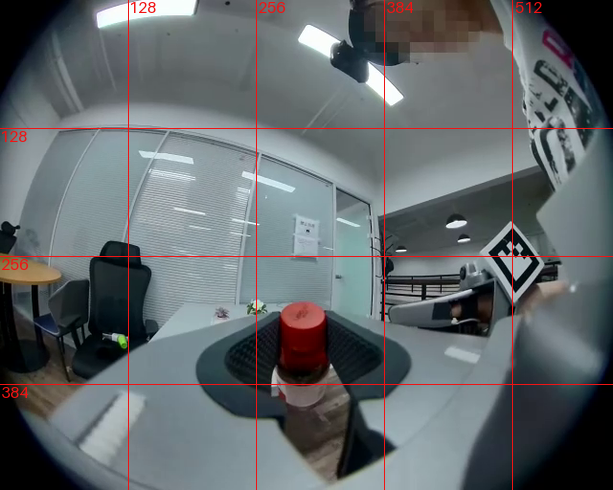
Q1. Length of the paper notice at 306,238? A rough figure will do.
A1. 45 cm

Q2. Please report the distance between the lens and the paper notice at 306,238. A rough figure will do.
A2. 163 cm

